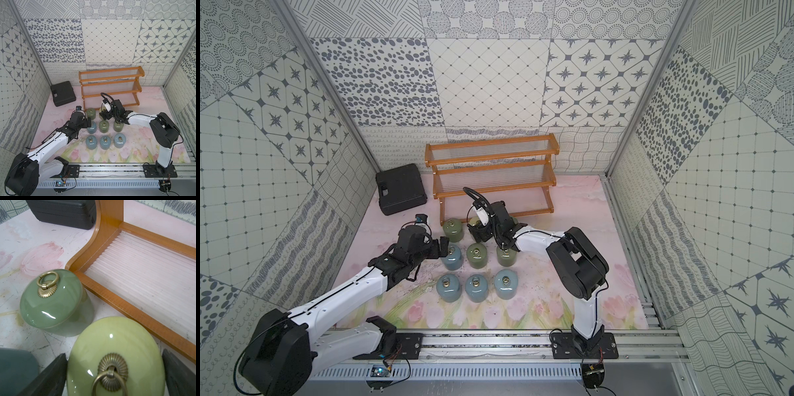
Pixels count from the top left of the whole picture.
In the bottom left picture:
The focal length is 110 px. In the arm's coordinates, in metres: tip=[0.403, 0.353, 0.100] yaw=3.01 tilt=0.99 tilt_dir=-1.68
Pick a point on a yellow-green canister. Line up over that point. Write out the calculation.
Yellow-green canister: at (116, 341)
Where the gripper would land: (114, 358)
Gap right in the picture ≈ 0.003 m
Gap up in the picture ≈ 0.011 m
Picture right, in the arm's axes = (cos(yaw), sin(yaw)) = (cos(3.01), sin(3.01)) = (-0.991, 0.131)
Picture up, in the arm's axes = (-sin(yaw), cos(yaw)) = (-0.131, -0.991)
Move = gap right * picture right + gap up * picture up = 0.003 * (-0.991, 0.131) + 0.011 * (-0.131, -0.991) = (-0.004, -0.011) m
Goal = tip + move = (0.403, 0.353) + (-0.004, -0.011) = (0.399, 0.342) m
Length of the move = sqrt((-0.004)^2 + (-0.011)^2) = 0.012 m
Lined up before moving (within 0.02 m)? 0.012 < 0.02, so yes
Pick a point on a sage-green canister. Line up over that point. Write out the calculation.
Sage-green canister: at (53, 301)
Where the gripper would land: (114, 358)
Gap right in the picture ≈ -0.066 m
Gap up in the picture ≈ 0.050 m
Picture right, in the arm's axes = (cos(yaw), sin(yaw)) = (cos(3.01), sin(3.01)) = (-0.991, 0.131)
Picture up, in the arm's axes = (-sin(yaw), cos(yaw)) = (-0.131, -0.991)
Move = gap right * picture right + gap up * picture up = -0.066 * (-0.991, 0.131) + 0.050 * (-0.131, -0.991) = (0.059, -0.058) m
Goal = tip + move = (0.403, 0.353) + (0.059, -0.058) = (0.462, 0.295) m
Length of the move = sqrt(0.059^2 + (-0.058)^2) = 0.083 m
Lined up before moving (within 0.02 m)? 0.083 >= 0.02, so no
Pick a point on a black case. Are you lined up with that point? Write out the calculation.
Black case: at (64, 212)
Where the gripper would land: (114, 358)
Gap right in the picture ≈ -0.134 m
Gap up in the picture ≈ 0.309 m
Picture right, in the arm's axes = (cos(yaw), sin(yaw)) = (cos(3.01), sin(3.01)) = (-0.991, 0.131)
Picture up, in the arm's axes = (-sin(yaw), cos(yaw)) = (-0.131, -0.991)
Move = gap right * picture right + gap up * picture up = -0.134 * (-0.991, 0.131) + 0.309 * (-0.131, -0.991) = (0.092, -0.324) m
Goal = tip + move = (0.403, 0.353) + (0.092, -0.324) = (0.495, 0.029) m
Length of the move = sqrt(0.092^2 + (-0.324)^2) = 0.337 m
Lined up (within 0.02 m)? 0.337 >= 0.02, so no
